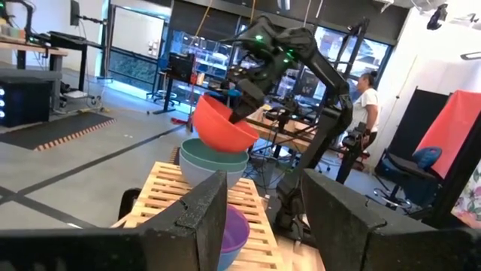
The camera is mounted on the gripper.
Query: How much more must the gripper move forward for its fingers to be level with the purple bowl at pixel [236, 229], in meters? Digits only.
Result: 0.215
Query: Is the gripper more to the left than the purple bowl is?
Result: no
Query: How much up or down, in tool terms, separates the jaws' aim from the purple bowl, in meters?
Result: 0.212 down
